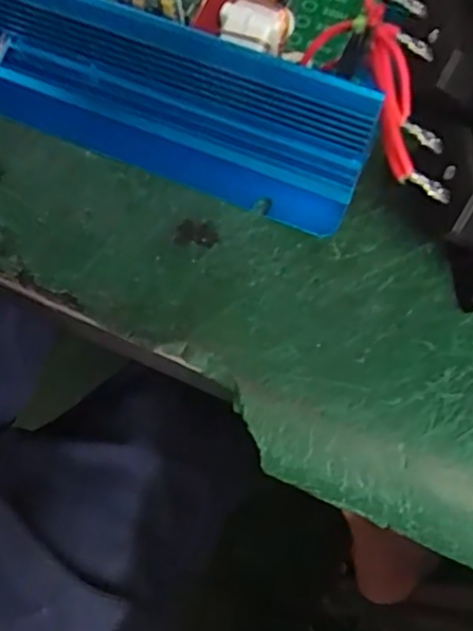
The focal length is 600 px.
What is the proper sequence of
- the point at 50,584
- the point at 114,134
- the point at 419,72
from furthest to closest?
1. the point at 50,584
2. the point at 114,134
3. the point at 419,72

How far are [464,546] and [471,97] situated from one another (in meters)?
0.151

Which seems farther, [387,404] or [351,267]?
[351,267]

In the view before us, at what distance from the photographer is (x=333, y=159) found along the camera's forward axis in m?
0.212

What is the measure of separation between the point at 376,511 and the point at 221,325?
82mm

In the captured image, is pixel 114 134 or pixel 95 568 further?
pixel 95 568

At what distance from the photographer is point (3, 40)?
223 millimetres

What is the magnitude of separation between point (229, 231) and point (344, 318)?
0.178 ft

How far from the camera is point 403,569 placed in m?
0.445

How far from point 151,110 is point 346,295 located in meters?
0.099

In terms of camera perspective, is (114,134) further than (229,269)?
Yes

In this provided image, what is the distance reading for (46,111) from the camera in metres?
0.259

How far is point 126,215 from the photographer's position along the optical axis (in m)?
0.233

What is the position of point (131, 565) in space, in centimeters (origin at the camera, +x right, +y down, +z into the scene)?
(-6.0, 14.3, 33.1)

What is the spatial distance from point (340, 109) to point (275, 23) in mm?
40

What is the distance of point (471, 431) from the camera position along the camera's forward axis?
0.647 feet

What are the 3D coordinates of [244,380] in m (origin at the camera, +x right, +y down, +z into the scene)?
(0.003, 0.023, 0.208)

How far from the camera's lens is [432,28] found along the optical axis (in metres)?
0.218

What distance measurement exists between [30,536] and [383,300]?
0.221m

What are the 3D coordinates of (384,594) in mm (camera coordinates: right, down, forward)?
(115, 218, 458)

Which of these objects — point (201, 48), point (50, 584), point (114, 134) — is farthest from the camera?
point (50, 584)

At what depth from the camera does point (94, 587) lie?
0.304m

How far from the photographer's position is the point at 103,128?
0.252 metres
